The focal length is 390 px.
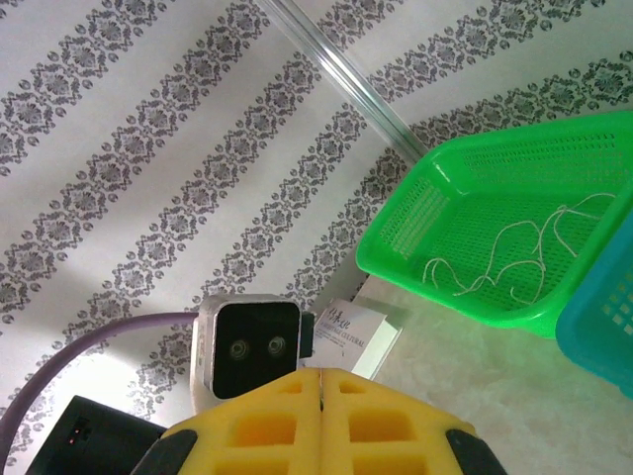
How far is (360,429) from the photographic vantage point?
0.07 m

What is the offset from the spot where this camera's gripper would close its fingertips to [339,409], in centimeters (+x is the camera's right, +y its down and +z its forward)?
(0.4, -0.5, -2.3)

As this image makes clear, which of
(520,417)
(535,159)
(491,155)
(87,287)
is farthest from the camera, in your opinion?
(87,287)

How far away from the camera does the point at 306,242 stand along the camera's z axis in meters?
0.78

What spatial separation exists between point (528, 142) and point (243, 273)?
0.51m

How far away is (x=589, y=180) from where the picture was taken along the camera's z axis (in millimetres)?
468

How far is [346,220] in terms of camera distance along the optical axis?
0.81m

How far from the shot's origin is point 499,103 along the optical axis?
617 millimetres

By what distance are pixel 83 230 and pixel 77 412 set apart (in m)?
0.50

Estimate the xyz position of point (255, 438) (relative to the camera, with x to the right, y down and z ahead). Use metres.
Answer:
(-0.011, 0.036, 0.071)

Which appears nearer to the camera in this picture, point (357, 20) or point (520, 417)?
point (520, 417)

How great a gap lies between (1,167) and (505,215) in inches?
29.31

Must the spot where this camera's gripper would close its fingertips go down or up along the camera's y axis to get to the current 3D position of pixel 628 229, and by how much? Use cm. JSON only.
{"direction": "up", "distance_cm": 4.5}

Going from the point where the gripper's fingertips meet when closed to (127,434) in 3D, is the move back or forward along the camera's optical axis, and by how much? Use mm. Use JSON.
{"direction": "forward", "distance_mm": 111}

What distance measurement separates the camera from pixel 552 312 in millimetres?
329

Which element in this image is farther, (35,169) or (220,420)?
(35,169)

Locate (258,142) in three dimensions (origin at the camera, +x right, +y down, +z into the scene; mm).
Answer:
(-108, -185, 723)

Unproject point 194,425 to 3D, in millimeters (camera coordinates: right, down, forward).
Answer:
(-21, 31, 65)

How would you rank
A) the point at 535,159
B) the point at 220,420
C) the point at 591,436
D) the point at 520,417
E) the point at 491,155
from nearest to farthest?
the point at 220,420 → the point at 591,436 → the point at 520,417 → the point at 535,159 → the point at 491,155

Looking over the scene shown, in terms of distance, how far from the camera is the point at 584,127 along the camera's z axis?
430 millimetres

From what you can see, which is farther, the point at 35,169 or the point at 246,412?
the point at 35,169

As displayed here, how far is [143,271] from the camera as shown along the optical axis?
0.66 metres

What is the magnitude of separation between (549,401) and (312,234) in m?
0.50

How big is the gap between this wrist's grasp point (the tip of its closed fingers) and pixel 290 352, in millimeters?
90

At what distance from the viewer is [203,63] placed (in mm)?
671

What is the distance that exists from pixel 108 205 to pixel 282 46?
1.389 feet

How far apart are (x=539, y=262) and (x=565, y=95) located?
0.25 m
